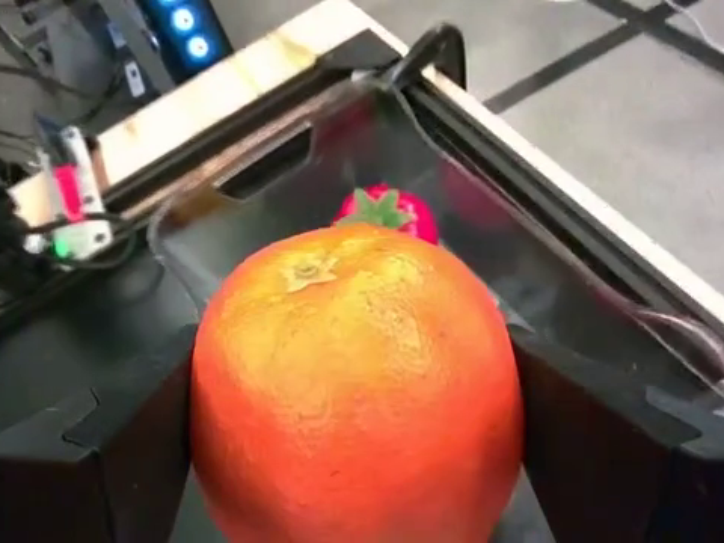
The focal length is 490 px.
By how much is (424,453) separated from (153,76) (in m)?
1.41

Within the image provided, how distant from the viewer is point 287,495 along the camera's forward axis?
0.07 meters

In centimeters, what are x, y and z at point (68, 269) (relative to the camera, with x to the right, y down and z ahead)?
(-25.3, -0.2, 39.8)

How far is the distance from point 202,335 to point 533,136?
5.155ft

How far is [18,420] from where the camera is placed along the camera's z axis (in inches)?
14.01

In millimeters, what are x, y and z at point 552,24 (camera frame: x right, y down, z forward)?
(658, -856, 1757)

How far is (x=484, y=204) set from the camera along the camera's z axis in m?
0.37

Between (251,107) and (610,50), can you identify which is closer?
(251,107)

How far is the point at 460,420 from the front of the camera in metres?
0.08

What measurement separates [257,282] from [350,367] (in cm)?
2.5

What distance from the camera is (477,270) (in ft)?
1.12

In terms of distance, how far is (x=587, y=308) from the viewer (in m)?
0.31

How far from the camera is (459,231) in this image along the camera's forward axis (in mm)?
361

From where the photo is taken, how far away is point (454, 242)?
358 millimetres

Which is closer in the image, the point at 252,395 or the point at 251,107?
the point at 252,395

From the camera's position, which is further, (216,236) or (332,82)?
(332,82)

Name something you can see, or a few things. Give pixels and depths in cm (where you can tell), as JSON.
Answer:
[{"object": "orange", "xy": [355, 385], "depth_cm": 7.4}, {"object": "red strawberry", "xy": [386, 216]}]

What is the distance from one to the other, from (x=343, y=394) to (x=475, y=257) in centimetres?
28.7
